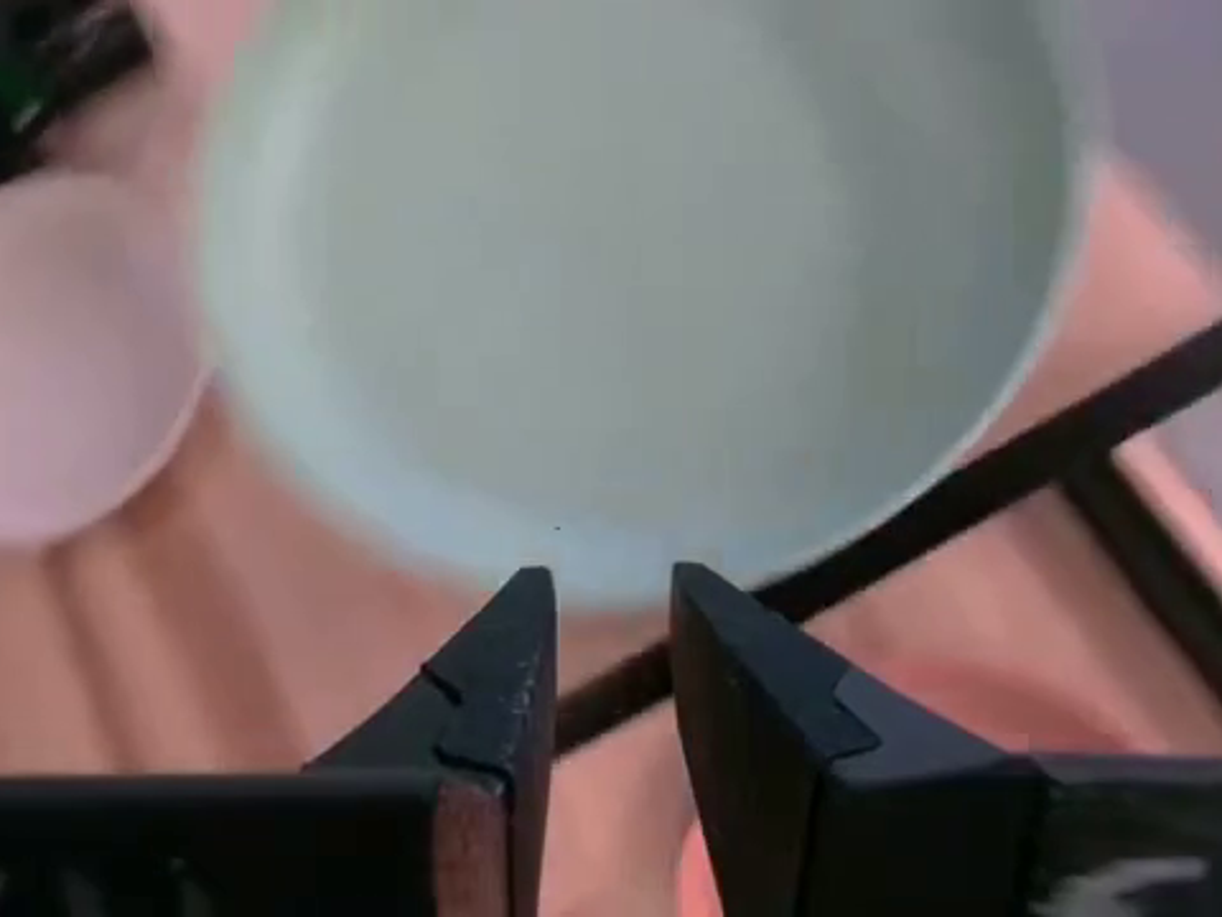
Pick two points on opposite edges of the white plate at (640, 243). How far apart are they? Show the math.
Physical size ≈ 18.2 cm
Edge pixels: (204, 303), (1050, 303)
Apparent size = 1050 − 204 = 846 px
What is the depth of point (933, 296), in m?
0.175
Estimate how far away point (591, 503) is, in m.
0.188
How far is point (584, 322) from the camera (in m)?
0.205
